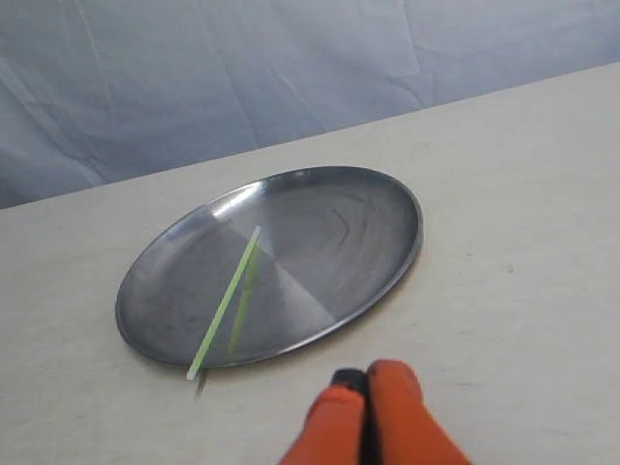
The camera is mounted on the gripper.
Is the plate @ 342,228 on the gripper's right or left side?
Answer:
left
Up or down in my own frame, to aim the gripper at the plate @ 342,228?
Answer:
down
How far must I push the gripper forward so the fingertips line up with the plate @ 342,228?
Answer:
37.1 cm
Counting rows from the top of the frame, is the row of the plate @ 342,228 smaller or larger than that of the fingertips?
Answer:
smaller
